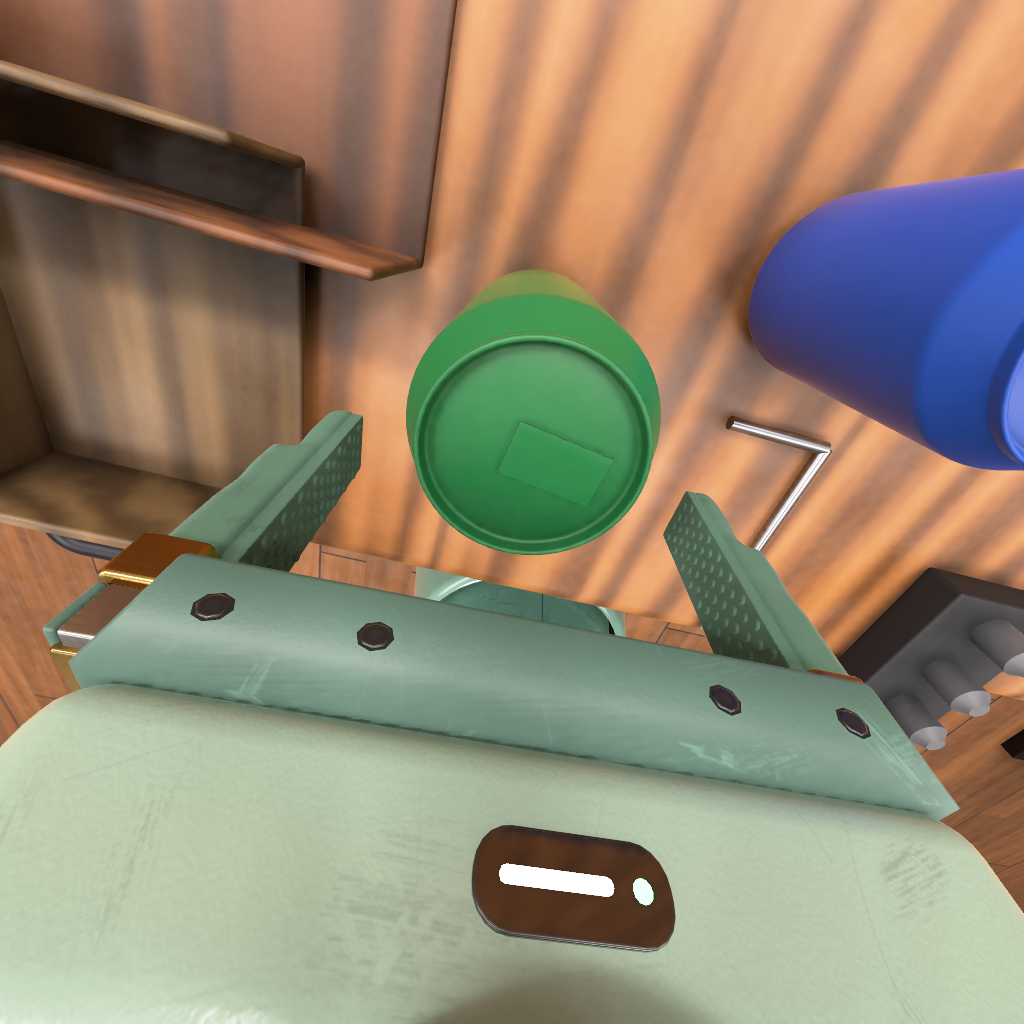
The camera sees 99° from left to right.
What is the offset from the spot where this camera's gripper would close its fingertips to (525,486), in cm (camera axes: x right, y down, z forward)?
(-0.1, 0.5, -4.5)

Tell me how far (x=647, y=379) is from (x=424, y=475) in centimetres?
5.6

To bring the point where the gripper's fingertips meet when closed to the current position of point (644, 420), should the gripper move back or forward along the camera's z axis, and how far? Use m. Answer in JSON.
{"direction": "back", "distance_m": 0.058}

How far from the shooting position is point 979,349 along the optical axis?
0.299ft

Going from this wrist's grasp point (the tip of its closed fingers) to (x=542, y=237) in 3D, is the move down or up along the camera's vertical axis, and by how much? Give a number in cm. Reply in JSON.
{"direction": "up", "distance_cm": 10.1}

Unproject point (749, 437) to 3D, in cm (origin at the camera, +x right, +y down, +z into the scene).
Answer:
(12.0, -3.8, 22.2)

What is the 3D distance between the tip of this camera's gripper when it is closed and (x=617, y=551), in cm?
13.0

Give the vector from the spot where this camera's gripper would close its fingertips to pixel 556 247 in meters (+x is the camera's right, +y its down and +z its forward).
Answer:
(0.014, -0.098, 0.030)

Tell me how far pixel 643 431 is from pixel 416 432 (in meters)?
0.051

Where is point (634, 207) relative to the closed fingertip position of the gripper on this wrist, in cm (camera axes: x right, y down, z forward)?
(4.5, -10.9, 2.2)

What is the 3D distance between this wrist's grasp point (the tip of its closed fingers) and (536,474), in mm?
48

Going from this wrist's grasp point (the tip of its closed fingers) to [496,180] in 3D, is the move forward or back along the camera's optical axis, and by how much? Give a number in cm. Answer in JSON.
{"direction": "forward", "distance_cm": 1.9}

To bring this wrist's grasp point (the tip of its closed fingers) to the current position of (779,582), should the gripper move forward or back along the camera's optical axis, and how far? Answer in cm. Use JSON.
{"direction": "back", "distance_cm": 3.5}

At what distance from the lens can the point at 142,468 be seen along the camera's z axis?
230 mm

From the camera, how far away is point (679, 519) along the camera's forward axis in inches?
5.98

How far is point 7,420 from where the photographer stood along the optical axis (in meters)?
0.201

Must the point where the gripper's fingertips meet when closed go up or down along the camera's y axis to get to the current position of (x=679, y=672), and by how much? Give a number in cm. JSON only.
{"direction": "down", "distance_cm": 3.6}

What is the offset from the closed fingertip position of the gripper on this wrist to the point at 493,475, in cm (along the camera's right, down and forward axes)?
(-0.9, 0.3, -4.6)

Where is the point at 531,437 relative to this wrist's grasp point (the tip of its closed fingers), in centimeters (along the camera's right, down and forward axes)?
(0.0, -0.5, -5.3)

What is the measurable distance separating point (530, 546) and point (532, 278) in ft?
0.272
